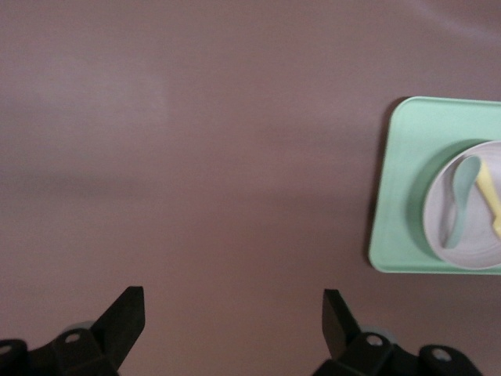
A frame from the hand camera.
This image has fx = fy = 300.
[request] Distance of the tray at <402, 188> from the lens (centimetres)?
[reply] Somewhere near 44.9 cm.
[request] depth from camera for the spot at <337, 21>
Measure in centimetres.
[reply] 39.3 cm, roughly.
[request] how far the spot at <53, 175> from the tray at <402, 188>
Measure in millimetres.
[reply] About 499 mm apart.
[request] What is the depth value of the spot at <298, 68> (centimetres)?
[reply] It's 40.4 cm away.
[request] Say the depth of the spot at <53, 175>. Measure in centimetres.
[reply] 41.5 cm.
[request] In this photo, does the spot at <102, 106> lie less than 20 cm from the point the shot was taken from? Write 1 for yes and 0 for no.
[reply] 0
